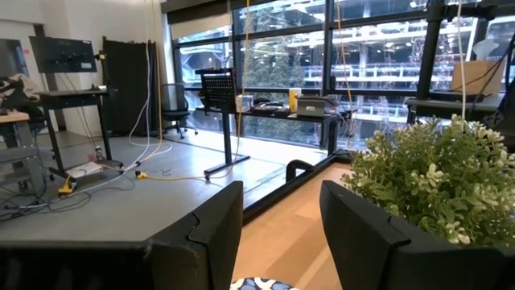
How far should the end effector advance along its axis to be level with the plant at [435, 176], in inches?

Around 4.3 inches

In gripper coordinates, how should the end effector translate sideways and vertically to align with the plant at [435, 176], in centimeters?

14.4 centimeters to the right; 4.5 centimeters down

